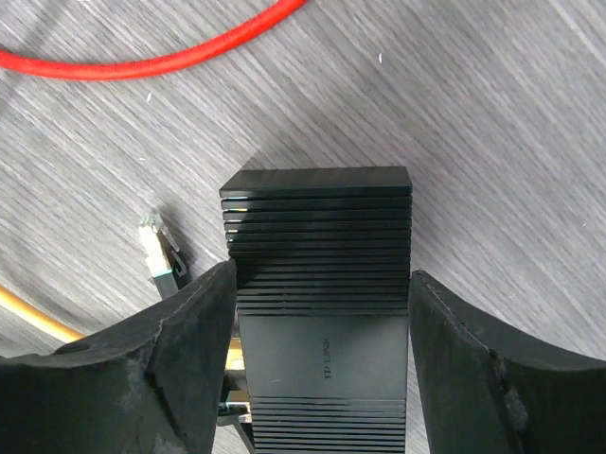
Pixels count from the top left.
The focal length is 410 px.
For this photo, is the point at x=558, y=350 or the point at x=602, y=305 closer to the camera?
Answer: the point at x=558, y=350
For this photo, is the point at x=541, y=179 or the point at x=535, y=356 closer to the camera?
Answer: the point at x=535, y=356
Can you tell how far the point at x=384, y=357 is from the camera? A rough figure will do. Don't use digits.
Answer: one hundred fifty-three millimetres
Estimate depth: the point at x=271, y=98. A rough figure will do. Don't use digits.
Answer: one hundred fifty-six millimetres
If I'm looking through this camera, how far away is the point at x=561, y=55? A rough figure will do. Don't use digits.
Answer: one hundred thirty-nine millimetres
